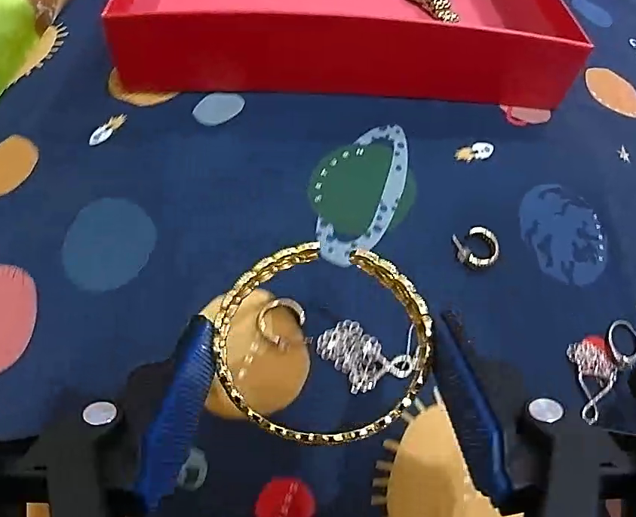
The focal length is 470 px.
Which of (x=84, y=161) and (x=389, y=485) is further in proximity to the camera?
(x=84, y=161)

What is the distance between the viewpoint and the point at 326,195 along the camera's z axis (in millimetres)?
197

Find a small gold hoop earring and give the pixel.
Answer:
(282, 321)

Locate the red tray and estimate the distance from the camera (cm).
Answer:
[342, 50], 19.6 cm

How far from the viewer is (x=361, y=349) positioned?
17.0cm

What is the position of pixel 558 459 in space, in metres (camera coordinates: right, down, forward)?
(0.040, 0.035, 0.066)

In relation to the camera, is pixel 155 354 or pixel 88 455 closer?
pixel 88 455

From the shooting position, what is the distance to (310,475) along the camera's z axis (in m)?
0.148

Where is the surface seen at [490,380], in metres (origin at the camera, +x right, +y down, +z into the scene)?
(0.035, 0.026, 0.090)

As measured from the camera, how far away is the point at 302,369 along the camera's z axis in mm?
165

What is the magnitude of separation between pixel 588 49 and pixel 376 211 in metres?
0.141

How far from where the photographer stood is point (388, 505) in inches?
5.72

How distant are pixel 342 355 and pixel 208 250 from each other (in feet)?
0.216

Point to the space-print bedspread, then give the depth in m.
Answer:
(184, 178), 0.195 m

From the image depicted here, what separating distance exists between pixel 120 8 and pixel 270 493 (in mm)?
218

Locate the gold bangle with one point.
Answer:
(327,344)

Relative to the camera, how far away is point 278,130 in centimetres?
21.0

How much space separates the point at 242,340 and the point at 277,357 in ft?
0.046

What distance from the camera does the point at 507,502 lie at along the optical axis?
2.64 inches

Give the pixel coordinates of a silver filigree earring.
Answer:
(365,359)

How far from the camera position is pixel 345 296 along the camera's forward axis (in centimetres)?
17.8

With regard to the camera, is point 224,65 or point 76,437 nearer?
point 76,437
